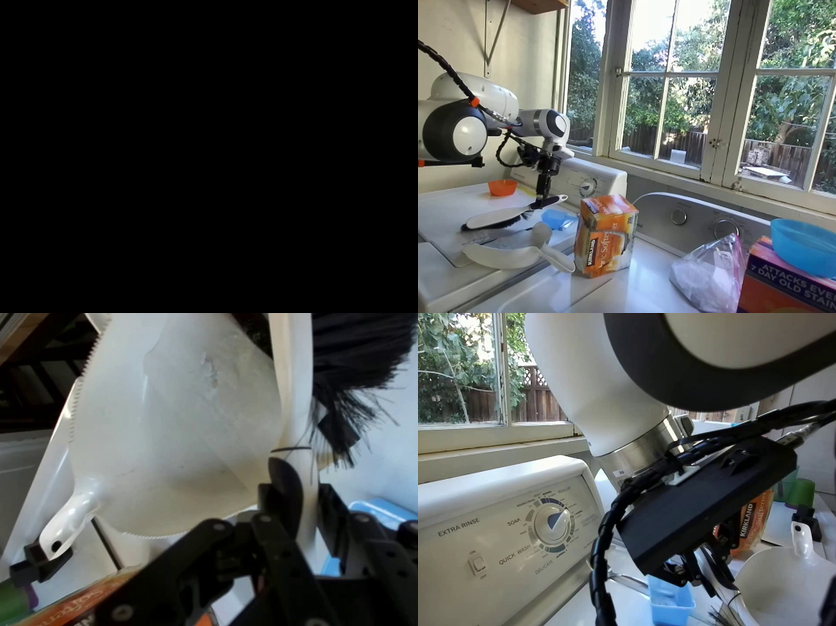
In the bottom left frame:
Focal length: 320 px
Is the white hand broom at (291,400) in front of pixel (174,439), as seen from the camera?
yes

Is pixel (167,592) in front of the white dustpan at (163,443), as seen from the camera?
yes

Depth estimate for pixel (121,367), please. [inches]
Approximately 11.9 in.

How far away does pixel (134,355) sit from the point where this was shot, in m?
Around 0.305 m.

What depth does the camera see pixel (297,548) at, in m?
Roughly 0.098 m from the viewpoint.

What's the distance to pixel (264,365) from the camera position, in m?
I'd estimate 0.240 m.

